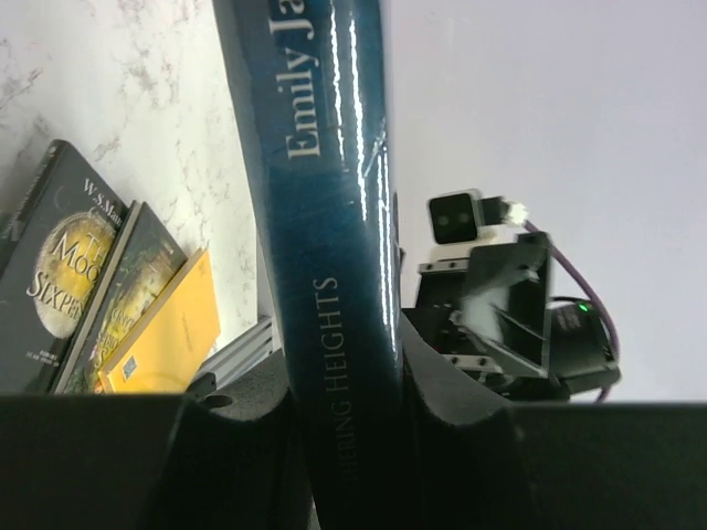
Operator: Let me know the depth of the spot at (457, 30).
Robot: 25.3 inches.
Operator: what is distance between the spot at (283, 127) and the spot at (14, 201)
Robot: 15.3 inches.
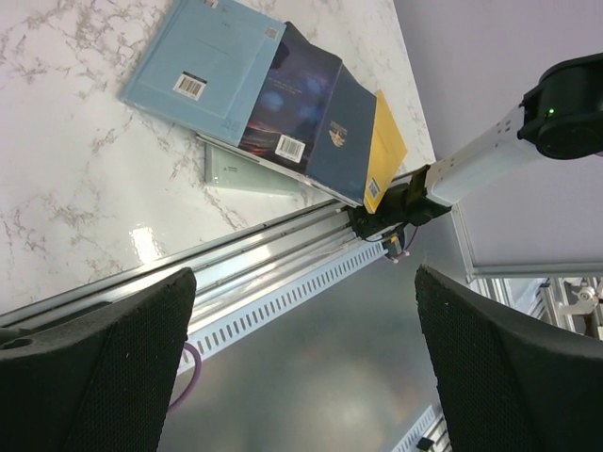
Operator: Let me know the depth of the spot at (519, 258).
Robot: 34.4 inches.
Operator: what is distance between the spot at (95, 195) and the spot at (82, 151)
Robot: 2.0 inches.
